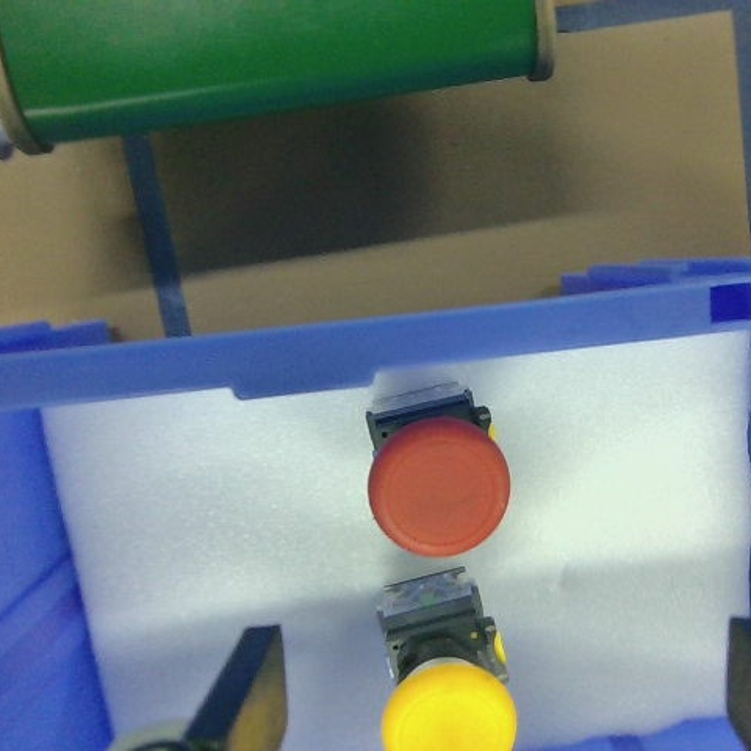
finger-to-red button gap (centimetres) ... 5
the round yellow cap at (452, 704) left/right of gripper ... left
end effector to the round yellow cap at (452, 704) axial (centimetres) ... 4
